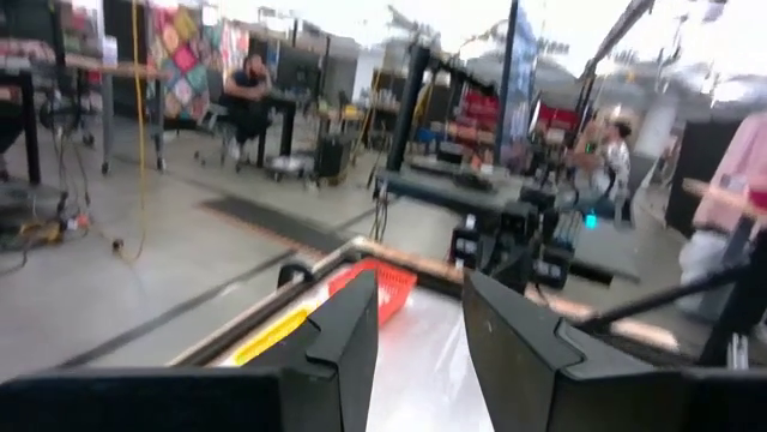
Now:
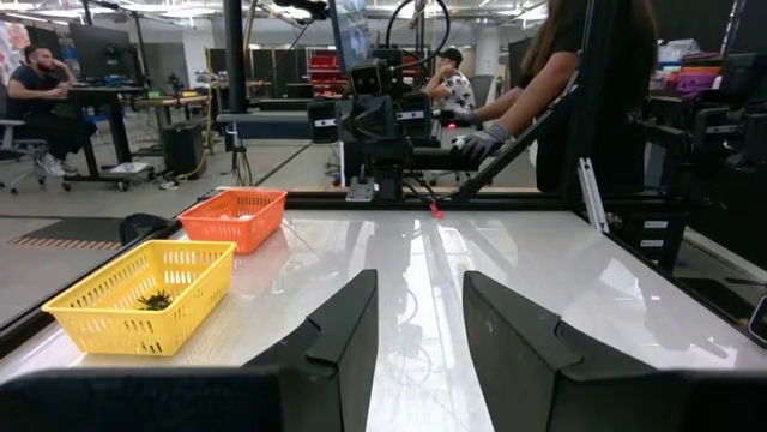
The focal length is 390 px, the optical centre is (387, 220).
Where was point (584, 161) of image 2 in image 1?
[738, 338]
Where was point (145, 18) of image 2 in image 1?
[335, 38]
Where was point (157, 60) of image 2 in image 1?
[333, 77]
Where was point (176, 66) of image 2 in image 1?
[346, 79]
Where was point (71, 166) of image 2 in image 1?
[246, 150]
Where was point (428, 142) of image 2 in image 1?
[561, 244]
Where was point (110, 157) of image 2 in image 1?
[275, 148]
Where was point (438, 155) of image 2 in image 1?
[568, 261]
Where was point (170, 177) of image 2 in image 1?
[315, 177]
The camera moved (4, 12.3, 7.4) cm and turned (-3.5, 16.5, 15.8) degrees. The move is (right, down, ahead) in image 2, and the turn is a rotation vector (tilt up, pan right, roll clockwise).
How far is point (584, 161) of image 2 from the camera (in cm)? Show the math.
Same point in image 1: (738, 338)
Lens distortion: small
With the camera's turn undone = (738, 338) rotated by (3.5, -16.5, -15.8) degrees = (583, 227)
Parallax in y = 227 - 161 = 66 px
Pixels from centre = 227 - 220 = 7 px
Depth = (focal length * move down - pixels from centre * move ahead) / parallax = (390 * 12.3 - 7 * 7.4) / 66 = (4797 - 51.8) / 66 = 4745.2 / 66 = 71.9 cm
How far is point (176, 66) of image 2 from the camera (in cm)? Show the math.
Same point in image 1: (346, 79)
Lens distortion: small
With the camera's turn undone = (346, 79) rotated by (3.5, -16.5, -15.8) degrees = (178, 72)
Parallax in y = 72 - 66 = 6 px, too small to triangulate
Estimated depth ~ 454.4 cm
